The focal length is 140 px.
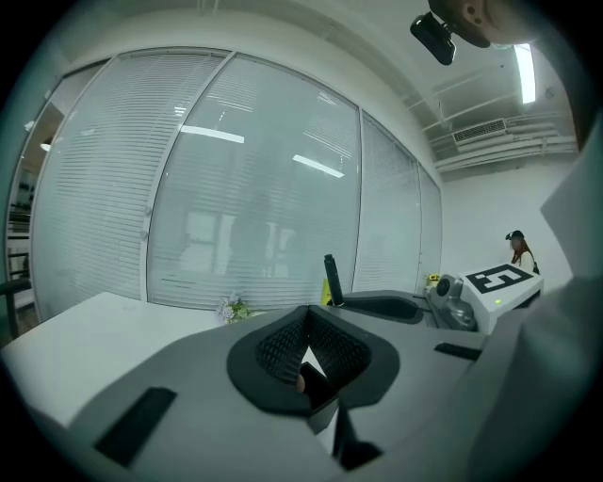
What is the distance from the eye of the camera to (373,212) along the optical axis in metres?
0.952

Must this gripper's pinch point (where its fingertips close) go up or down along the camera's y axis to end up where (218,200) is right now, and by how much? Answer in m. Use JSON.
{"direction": "up", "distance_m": 0.215}

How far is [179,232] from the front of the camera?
1.543 ft

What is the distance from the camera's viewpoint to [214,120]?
1.652ft

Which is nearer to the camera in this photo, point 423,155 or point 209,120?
point 209,120

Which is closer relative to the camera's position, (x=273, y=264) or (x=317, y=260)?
(x=273, y=264)

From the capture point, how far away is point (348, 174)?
0.852 m

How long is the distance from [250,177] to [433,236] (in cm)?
232.8

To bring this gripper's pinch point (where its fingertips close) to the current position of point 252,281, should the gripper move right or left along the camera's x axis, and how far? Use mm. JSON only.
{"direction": "left", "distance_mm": 236}

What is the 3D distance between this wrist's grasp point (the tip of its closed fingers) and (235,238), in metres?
0.553

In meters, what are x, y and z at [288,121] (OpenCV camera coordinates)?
(-0.082, -0.670, 0.674)

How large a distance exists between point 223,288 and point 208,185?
44.4 centimetres

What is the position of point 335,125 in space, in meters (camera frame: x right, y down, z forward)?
(0.227, -0.791, 0.823)

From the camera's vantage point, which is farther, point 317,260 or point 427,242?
point 427,242

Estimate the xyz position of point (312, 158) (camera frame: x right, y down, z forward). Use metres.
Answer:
(0.051, -0.455, 0.738)

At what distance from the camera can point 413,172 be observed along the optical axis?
4.386 feet

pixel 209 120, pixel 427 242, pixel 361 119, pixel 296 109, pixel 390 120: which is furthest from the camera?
pixel 427 242

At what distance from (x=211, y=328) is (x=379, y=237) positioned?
43.23 inches

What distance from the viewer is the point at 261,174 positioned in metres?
0.619

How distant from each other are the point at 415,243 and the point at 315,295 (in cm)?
126.4

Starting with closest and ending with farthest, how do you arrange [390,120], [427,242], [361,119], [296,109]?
[296,109], [361,119], [390,120], [427,242]

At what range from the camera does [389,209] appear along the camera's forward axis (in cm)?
105.4

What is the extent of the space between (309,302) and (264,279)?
11.12 inches

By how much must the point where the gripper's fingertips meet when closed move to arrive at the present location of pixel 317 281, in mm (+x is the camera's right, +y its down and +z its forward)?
(72, 179, 640)

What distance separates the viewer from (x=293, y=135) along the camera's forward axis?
27.05 inches

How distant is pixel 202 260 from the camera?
51.2 cm

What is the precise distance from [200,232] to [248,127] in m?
0.560
